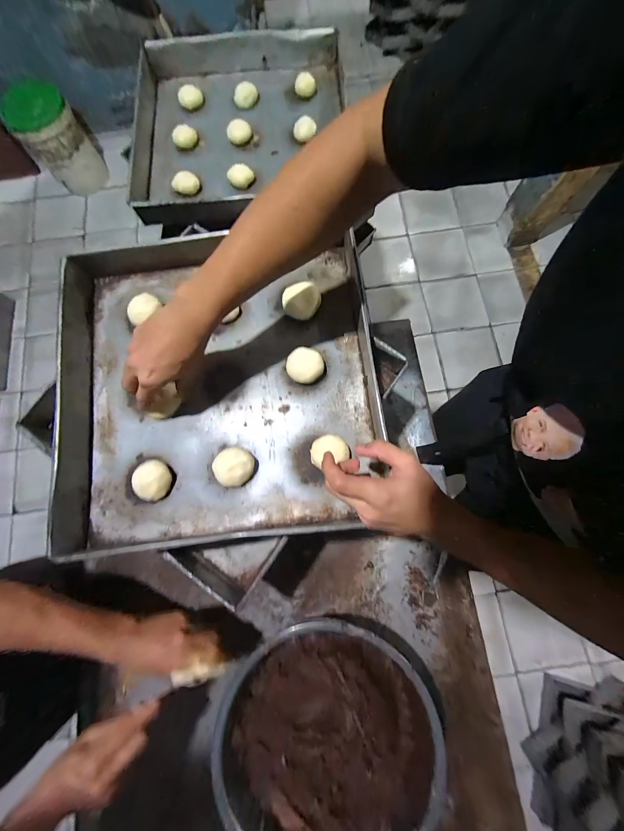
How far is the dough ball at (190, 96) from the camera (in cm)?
72.0
